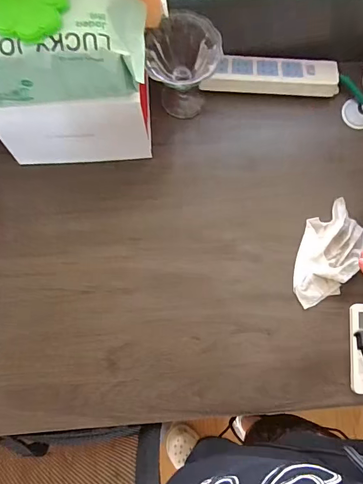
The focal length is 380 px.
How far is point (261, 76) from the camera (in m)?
0.622
